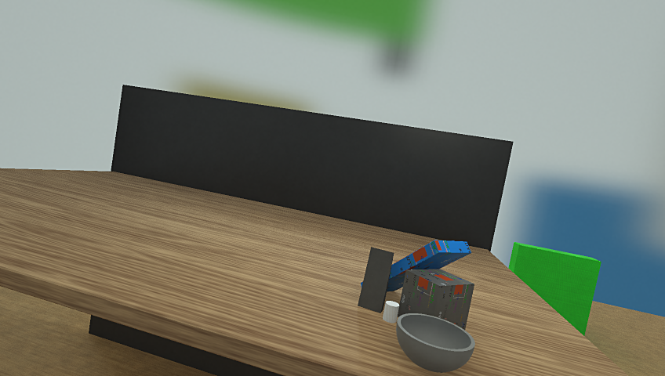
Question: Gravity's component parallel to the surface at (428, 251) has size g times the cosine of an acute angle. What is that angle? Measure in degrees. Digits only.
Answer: 0

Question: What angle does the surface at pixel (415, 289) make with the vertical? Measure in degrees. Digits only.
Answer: 0

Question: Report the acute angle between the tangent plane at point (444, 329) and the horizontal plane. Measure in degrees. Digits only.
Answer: 80

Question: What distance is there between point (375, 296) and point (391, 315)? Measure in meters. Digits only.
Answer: 0.049

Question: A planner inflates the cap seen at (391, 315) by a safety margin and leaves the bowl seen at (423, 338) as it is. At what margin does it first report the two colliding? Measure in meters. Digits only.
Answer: 0.052

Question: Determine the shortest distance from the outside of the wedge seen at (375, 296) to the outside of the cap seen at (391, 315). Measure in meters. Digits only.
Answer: 0.012

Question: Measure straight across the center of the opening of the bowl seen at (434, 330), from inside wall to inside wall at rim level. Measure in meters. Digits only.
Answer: 0.091

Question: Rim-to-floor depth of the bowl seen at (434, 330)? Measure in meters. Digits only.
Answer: 0.037

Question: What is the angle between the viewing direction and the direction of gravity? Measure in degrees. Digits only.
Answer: 86

